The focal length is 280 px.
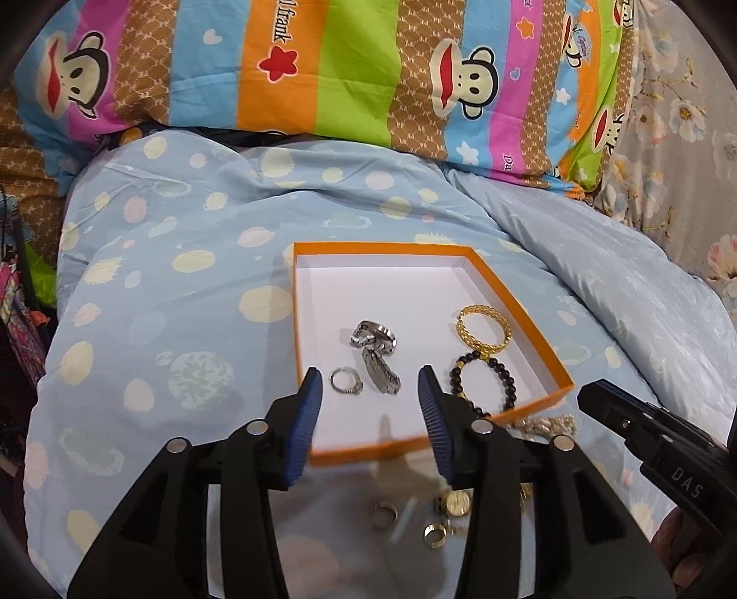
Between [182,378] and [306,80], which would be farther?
[306,80]

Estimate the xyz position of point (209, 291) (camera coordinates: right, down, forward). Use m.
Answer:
(-0.149, -0.007, 0.237)

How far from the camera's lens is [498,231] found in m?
0.442

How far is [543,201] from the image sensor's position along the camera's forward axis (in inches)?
23.66

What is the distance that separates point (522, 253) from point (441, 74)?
39.1cm

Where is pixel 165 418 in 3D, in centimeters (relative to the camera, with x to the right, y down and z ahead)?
(-13.6, 8.0, 14.3)

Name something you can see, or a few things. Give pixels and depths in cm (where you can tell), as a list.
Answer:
- blue quilt (161, 277): 23.8 cm
- orange box (413, 447): 14.9 cm
- pale sparkly chain (548, 424)

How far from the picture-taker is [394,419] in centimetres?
17.9

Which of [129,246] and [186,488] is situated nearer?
[186,488]

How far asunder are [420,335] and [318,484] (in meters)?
0.149

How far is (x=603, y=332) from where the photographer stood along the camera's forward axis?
11.49 inches

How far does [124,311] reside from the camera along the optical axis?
196mm

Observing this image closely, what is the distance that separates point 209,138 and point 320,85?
21.3 cm

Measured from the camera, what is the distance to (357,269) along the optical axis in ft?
0.980

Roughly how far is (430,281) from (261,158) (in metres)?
0.355

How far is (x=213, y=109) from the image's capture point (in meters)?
0.334

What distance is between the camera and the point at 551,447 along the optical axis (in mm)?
61

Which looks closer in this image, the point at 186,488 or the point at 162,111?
the point at 186,488
